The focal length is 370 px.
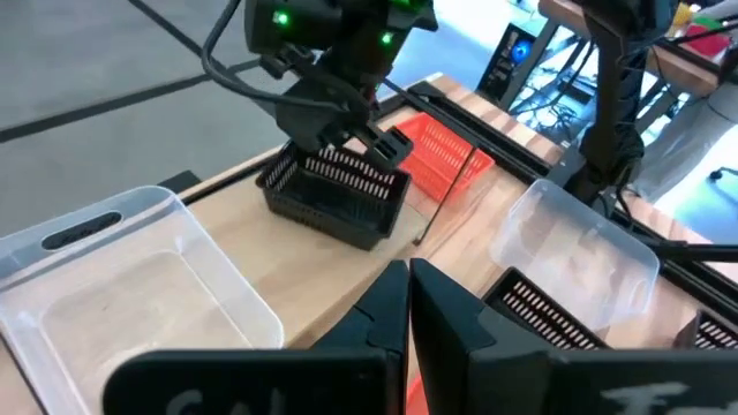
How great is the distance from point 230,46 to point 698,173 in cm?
339.6

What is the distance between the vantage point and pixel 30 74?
5.743ft

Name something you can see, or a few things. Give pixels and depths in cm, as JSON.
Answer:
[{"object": "black basket", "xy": [336, 195], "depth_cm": 49.9}]

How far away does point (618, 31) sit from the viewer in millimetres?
382

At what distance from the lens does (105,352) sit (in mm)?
325

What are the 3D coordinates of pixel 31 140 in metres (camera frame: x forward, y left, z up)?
(1.505, 1.388, 0.291)

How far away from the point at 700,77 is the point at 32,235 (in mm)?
2100

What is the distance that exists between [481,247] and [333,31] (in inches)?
15.09

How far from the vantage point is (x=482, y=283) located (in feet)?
1.684

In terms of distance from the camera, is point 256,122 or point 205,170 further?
point 256,122

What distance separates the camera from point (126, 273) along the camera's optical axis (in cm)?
35.9

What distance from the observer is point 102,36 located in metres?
2.073

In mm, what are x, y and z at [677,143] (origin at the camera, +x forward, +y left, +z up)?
(1759, -1453, 324)

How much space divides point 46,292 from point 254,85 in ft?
6.458

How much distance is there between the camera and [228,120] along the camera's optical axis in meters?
1.868

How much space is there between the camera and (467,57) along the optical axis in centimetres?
301.2

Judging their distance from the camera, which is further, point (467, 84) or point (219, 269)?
point (467, 84)

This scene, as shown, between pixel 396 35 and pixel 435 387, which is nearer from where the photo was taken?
pixel 435 387
